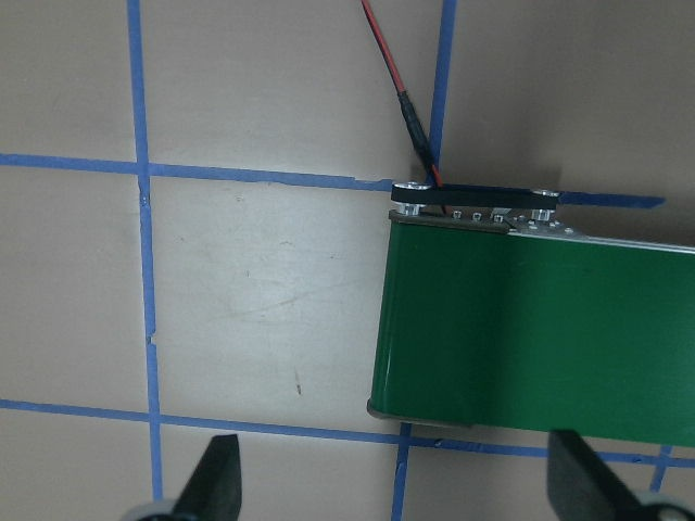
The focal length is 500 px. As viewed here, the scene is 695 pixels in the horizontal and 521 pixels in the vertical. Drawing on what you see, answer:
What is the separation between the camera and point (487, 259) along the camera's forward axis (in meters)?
0.350

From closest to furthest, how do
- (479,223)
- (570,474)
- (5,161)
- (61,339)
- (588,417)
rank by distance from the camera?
(570,474)
(479,223)
(588,417)
(5,161)
(61,339)

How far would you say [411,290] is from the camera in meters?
0.358

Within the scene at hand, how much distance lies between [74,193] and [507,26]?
14.79 inches

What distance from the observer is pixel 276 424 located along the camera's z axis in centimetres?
48.1

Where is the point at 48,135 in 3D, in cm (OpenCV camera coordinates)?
(-25.1, -10.6, 41.7)

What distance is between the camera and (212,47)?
0.390 m

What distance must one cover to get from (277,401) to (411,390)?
0.153 meters

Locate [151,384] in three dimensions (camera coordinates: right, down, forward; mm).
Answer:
(-188, 116, 477)

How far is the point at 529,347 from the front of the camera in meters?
0.366

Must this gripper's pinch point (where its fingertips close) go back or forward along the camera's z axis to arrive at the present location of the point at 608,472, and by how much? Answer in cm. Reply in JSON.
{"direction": "back", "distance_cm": 4.2}

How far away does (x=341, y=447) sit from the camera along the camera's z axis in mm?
484

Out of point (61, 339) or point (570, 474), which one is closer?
point (570, 474)

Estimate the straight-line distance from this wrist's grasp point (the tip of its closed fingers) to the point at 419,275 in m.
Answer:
0.204

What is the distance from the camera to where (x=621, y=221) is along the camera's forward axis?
41.0cm

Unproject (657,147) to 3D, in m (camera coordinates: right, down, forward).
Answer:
(0.240, -0.090, 0.392)

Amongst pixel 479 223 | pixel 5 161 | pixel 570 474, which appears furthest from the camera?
pixel 5 161

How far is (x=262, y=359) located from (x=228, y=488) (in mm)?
336

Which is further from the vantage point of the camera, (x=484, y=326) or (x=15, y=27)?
(x=15, y=27)

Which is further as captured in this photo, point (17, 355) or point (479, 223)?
point (17, 355)

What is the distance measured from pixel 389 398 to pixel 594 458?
0.263 metres

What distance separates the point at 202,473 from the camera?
12.3 cm

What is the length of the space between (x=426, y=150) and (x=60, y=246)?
0.328m

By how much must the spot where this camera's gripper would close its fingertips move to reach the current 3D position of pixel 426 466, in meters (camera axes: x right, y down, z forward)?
(0.060, 0.138, 0.323)

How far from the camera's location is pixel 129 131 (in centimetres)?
41.2

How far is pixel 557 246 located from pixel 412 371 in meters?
0.136

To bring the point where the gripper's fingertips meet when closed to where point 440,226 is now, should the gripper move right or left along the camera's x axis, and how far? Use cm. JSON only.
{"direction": "right", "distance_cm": 4.9}
